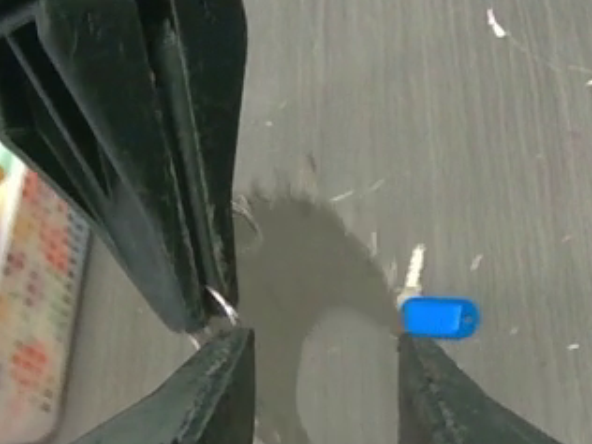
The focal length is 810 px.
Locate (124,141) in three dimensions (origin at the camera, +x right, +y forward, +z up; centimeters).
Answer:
(-3.7, 17.8, 1.7)

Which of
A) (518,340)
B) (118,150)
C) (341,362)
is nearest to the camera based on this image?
(118,150)

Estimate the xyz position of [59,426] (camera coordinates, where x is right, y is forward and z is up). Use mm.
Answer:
(-171, 591, -148)

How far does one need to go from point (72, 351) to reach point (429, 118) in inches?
12.57

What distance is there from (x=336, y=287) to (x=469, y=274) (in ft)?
0.292

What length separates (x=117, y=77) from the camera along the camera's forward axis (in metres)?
0.177

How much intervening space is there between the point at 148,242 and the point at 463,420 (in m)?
0.106

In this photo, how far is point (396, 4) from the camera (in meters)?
0.587

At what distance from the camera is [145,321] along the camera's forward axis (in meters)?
0.588

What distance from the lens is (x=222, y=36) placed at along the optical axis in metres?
0.195

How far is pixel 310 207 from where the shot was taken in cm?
54.5

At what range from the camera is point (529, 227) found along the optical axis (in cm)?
44.1

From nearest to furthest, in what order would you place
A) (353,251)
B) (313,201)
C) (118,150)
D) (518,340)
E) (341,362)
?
(118,150) < (518,340) < (341,362) < (353,251) < (313,201)

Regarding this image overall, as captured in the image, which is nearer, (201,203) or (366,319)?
(201,203)

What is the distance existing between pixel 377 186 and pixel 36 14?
362 mm

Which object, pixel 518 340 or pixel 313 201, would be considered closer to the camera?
pixel 518 340

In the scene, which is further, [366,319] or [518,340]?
[366,319]

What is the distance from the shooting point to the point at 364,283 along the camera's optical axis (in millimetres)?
491

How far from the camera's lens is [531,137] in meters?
0.469

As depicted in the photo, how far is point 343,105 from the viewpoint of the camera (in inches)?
22.49

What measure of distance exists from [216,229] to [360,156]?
358 mm

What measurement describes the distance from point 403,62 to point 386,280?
16.3 centimetres

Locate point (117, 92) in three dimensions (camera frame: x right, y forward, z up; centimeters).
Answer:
(-3.8, 17.7, 2.8)
